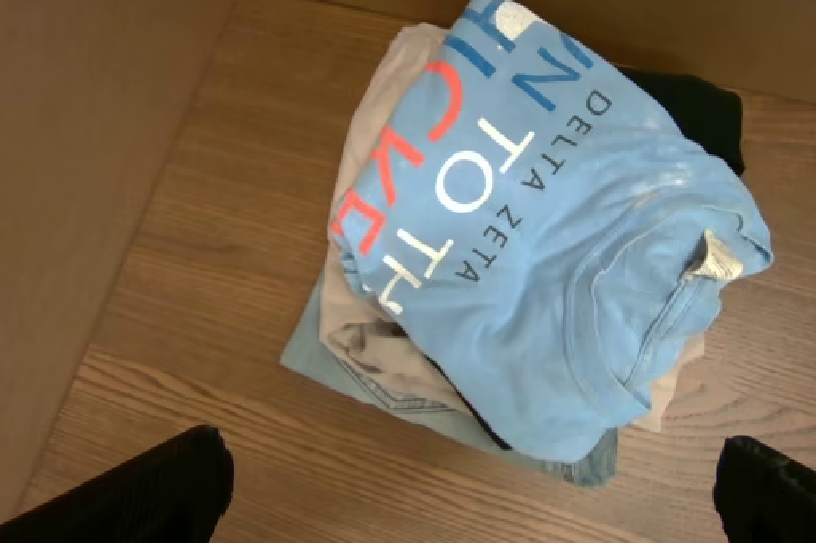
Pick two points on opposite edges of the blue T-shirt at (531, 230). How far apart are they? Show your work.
True size ≈ 21.9 cm
Edge pixels: (392, 115), (678, 352)
Size in the image = √((678 − 392)² + (352 − 115)²) = 371 px
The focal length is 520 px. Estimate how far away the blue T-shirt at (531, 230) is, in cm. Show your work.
Depth = focal length × true size ÷ size in the image = 520 × 21.9 ÷ 371 = 30.7 cm
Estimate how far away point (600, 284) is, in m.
0.294
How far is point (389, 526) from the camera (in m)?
0.399
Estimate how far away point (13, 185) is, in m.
0.352
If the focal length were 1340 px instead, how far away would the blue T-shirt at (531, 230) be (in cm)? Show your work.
Depth = focal length × true size ÷ size in the image = 1340 × 21.9 ÷ 371 = 79.1 cm
